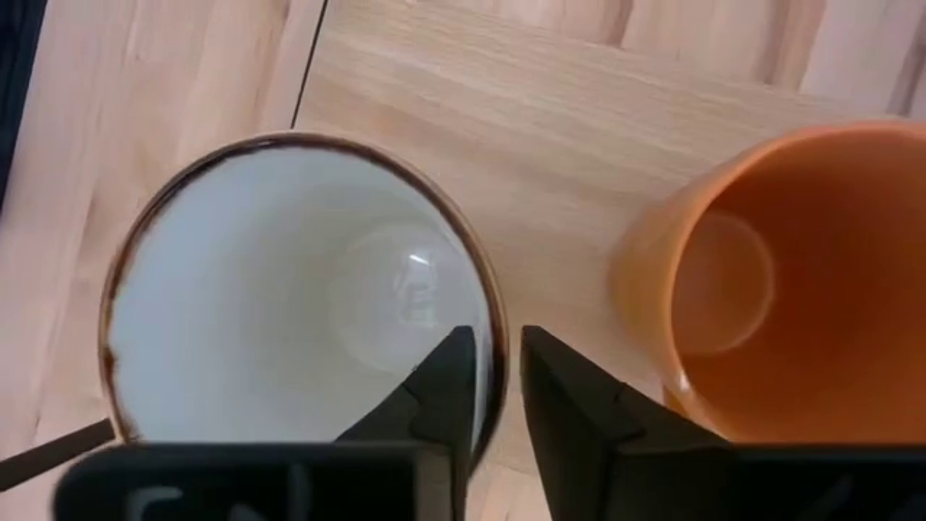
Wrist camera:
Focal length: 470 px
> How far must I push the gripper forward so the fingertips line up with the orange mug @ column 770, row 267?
Still 0.094 metres.
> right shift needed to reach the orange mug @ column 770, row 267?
yes
